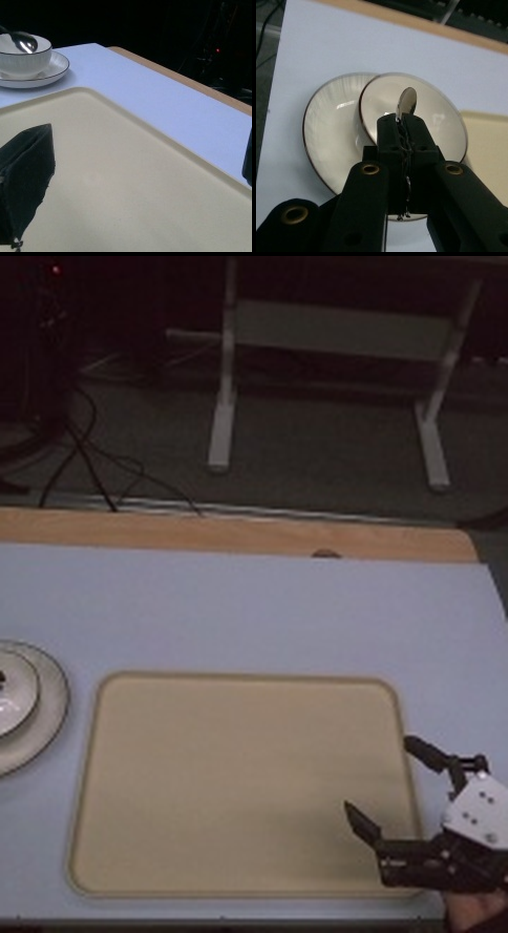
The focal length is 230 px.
<question>whats closer to the camera the surface at x=399, y=231 or the surface at x=476, y=68</question>
<answer>Comparing the surface at x=399, y=231 and the surface at x=476, y=68, the smaller distance from the camera belongs to the surface at x=399, y=231.</answer>
<question>What's the camera depth reading for the surface at x=461, y=130?</question>
<answer>The camera sees the surface at x=461, y=130 at a depth of 23.4 cm.</answer>
<question>So how far away from us is the surface at x=324, y=217 in this picture?</question>
<answer>Along the camera's viewing axis, the surface at x=324, y=217 is 6.3 cm out.</answer>
<question>What is the distance between the camera and the surface at x=504, y=135?</question>
<answer>In this image, the depth of the surface at x=504, y=135 is roughly 37.1 cm.</answer>
<question>How far away from the viewer does the surface at x=424, y=133 sit?</question>
<answer>The surface at x=424, y=133 has a depth from the camera of 9.7 cm.</answer>
<question>Report the depth value at the surface at x=466, y=220.</question>
<answer>From the viewpoint of this photo, the surface at x=466, y=220 is 5.4 cm away.</answer>
<question>Between the surface at x=476, y=68 and the surface at x=399, y=231, how far is it?</question>
<answer>The distance separating the surface at x=399, y=231 and the surface at x=476, y=68 is roughly 37.8 cm.</answer>
<question>In the actual world, the surface at x=466, y=220 is how far from the surface at x=424, y=133?</question>
<answer>A string stretched from the surface at x=466, y=220 to the surface at x=424, y=133 would measure 4.6 cm.</answer>
